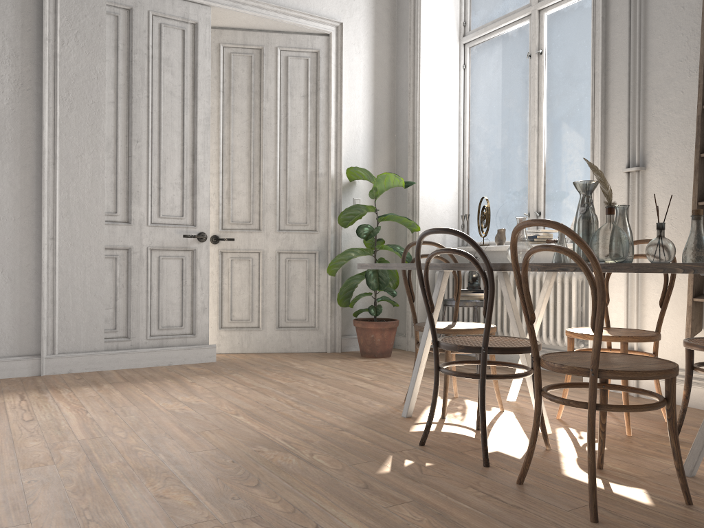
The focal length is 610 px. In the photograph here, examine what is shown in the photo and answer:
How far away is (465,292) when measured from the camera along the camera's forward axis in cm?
449

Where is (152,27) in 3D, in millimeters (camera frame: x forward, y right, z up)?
(4614, -1512, 1827)

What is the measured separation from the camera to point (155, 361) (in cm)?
458

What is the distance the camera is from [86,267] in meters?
4.35

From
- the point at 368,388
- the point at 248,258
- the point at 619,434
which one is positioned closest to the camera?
the point at 619,434

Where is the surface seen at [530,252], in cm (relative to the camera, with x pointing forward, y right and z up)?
(204, 60, 6)

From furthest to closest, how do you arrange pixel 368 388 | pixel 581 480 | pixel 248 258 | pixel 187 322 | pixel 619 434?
pixel 248 258 > pixel 187 322 > pixel 368 388 > pixel 619 434 > pixel 581 480

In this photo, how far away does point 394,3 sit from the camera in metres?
5.75

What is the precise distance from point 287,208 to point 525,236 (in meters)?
2.91

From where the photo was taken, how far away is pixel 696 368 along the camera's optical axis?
2.62 m

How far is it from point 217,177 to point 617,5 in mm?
3274

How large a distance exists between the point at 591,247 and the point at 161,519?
1876mm

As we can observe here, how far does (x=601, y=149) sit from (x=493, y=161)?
1597 mm

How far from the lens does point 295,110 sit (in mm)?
5373

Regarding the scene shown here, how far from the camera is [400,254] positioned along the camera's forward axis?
499cm

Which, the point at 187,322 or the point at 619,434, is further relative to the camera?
the point at 187,322

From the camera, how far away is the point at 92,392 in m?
3.64

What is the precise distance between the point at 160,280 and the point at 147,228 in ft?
1.34

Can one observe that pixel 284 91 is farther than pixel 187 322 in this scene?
Yes

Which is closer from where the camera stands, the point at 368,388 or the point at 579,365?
the point at 579,365

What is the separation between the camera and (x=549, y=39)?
486cm

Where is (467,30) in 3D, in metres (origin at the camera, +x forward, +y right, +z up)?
(5.64, 1.07, 2.21)

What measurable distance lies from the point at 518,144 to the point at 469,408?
2.68 metres
